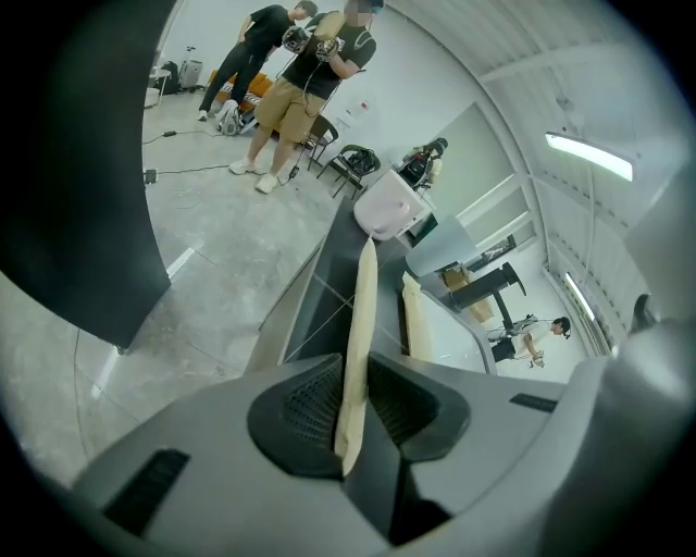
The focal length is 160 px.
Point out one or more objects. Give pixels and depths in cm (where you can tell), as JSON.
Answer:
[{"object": "cream cup", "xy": [439, 247], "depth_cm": 26.6}, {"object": "pack", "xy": [362, 305]}]

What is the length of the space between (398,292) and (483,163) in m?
3.600

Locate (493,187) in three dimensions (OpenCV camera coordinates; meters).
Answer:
(2.779, -1.700, 2.371)

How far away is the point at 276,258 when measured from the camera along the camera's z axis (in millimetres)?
1040

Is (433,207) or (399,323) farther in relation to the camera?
(433,207)

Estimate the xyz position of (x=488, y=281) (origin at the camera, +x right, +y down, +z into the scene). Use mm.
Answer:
(356, 16, 350)

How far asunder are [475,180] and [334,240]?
362.0cm

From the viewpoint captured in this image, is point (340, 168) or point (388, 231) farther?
point (340, 168)

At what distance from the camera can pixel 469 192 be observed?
8.332 feet

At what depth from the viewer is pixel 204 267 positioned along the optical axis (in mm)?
708

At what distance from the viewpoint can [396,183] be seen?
0.662 feet

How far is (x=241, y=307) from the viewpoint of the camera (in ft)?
2.476

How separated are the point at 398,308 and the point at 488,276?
327 millimetres

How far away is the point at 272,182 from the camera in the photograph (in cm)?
126.7

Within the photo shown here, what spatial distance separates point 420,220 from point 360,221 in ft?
10.085

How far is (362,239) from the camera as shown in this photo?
0.243 meters

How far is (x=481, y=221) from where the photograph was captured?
2.921m
